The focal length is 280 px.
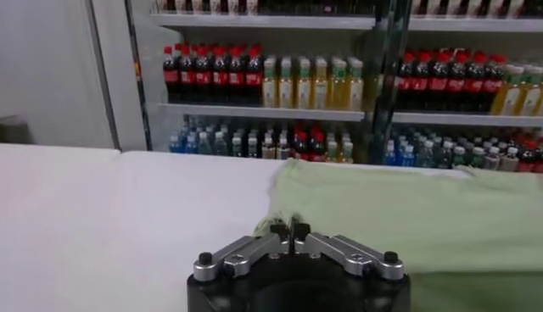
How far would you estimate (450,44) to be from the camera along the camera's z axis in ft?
4.308

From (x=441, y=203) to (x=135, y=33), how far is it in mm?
1139

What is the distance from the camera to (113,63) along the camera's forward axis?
1.782 metres

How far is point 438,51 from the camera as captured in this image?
1247 millimetres

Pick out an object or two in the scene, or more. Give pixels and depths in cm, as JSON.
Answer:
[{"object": "shirt", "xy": [407, 212], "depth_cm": 37.1}]

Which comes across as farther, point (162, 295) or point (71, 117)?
point (71, 117)

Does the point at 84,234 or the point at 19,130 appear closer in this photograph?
the point at 84,234

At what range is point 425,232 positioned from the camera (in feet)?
1.091

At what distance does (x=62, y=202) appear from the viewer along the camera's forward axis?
0.374m

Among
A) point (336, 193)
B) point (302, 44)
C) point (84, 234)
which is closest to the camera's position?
point (84, 234)

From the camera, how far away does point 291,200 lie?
0.390m

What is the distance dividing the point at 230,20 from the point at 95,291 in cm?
106.8

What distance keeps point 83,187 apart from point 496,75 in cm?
140.4

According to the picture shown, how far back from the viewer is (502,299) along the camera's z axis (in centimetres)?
25.2

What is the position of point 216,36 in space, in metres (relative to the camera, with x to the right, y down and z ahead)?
(-0.273, -0.620, 1.388)

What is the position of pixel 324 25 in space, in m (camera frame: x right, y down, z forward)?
(0.202, -0.516, 1.061)

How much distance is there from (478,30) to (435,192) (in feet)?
3.235

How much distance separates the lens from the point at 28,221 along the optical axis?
1.104 feet
